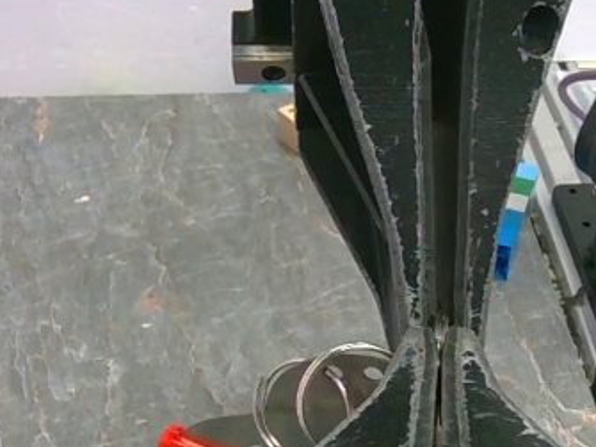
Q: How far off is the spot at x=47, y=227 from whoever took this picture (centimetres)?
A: 57.9 cm
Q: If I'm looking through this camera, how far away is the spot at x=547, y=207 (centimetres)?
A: 56.1 cm
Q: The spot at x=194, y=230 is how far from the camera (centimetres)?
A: 56.8 cm
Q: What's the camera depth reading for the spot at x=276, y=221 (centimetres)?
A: 57.0 cm
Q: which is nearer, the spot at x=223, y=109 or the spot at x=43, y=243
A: the spot at x=43, y=243
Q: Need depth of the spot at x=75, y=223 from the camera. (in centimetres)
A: 58.0 cm
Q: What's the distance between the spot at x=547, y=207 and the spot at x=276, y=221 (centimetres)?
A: 20.1 cm
